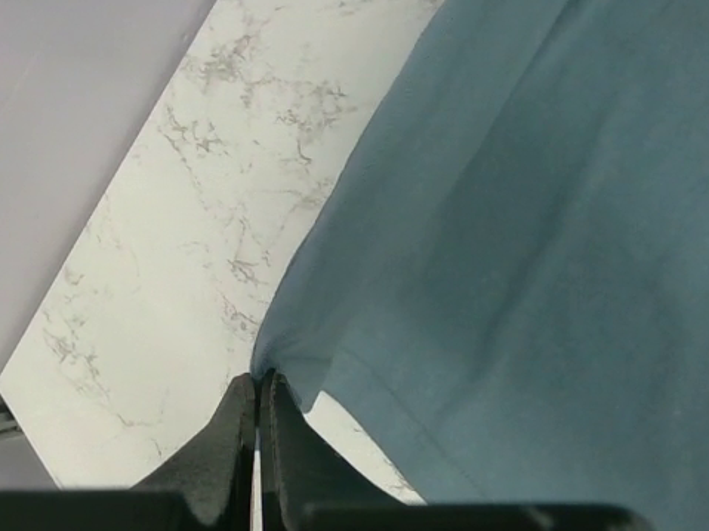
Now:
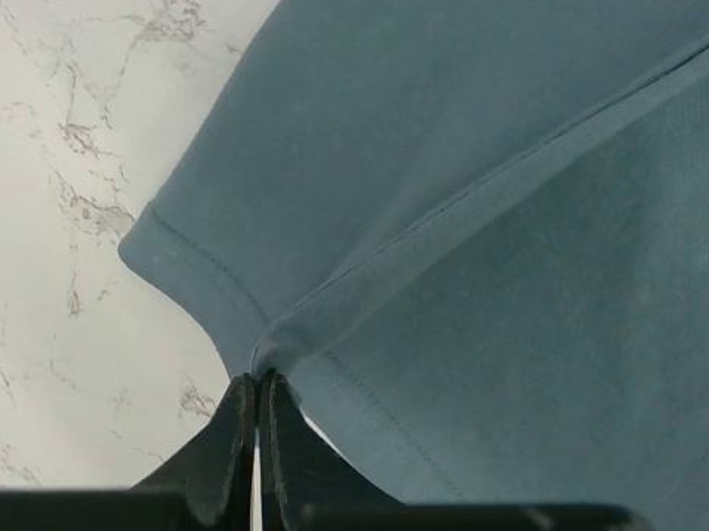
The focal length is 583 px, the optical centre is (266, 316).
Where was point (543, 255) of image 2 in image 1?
[599, 377]
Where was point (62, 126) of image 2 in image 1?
[230, 261]
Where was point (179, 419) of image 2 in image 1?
hidden
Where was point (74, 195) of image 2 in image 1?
[235, 312]
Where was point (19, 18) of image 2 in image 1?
[205, 185]
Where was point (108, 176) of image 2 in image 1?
[264, 300]
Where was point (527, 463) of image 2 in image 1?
out of view
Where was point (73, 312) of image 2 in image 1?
hidden
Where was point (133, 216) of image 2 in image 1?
hidden
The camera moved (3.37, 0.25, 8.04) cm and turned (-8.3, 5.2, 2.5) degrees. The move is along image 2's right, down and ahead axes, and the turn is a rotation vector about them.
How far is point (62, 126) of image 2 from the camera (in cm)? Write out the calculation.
Same point in image 1: (230, 261)
Lens distortion: small
With the camera's turn undone = (230, 261) rotated by (8.3, -5.2, -2.5) degrees = (170, 176)
Disparity in x = 170 − 62 = 108 px
Pixels from centre = 170 − 266 = -96 px
Depth = (focal length × move right − pixels from centre × move ahead) ÷ disparity = (583 × 3.37 − (-96) × 8.04) ÷ 108 = (1964.71 − (-771.84)) ÷ 108 = 2736.55 ÷ 108 = 25.3 cm
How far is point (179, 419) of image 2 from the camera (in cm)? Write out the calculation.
Same point in image 1: hidden, so can't triangulate
Depth ≈ 25.5 cm
